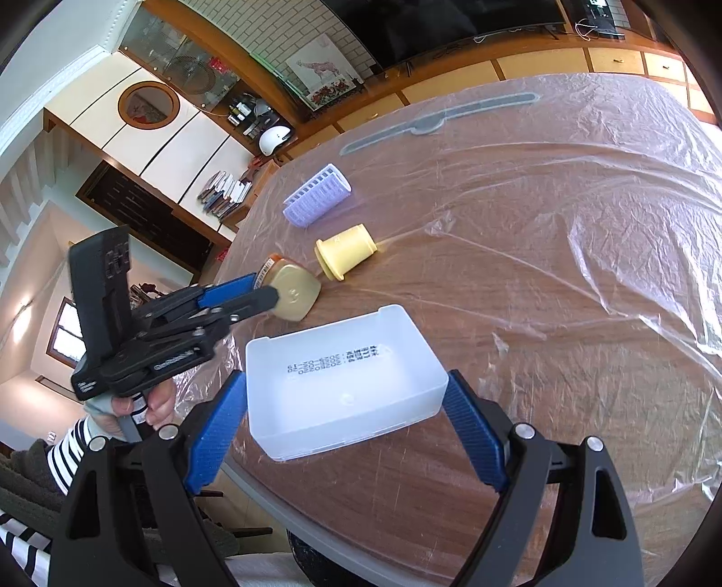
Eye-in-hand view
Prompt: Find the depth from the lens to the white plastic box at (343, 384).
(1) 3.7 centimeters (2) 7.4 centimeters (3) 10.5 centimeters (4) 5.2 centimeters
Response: (3)

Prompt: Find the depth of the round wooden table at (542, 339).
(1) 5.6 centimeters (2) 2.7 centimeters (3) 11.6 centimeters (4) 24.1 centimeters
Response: (3)

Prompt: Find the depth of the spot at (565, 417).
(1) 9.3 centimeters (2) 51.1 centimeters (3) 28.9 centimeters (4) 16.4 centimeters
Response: (1)

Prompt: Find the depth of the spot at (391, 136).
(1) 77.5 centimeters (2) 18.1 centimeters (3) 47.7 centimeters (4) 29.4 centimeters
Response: (4)

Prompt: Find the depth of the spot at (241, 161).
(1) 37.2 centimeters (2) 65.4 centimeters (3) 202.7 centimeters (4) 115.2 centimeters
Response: (3)

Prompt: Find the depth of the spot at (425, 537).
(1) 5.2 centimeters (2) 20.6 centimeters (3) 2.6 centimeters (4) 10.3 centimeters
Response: (4)

